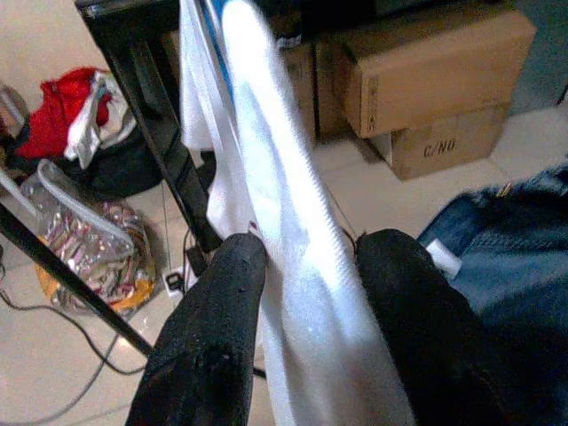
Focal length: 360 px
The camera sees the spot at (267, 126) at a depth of 93mm.
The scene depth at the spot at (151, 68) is 764mm.
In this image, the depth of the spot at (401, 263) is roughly 79mm.
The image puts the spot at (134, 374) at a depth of 905mm.
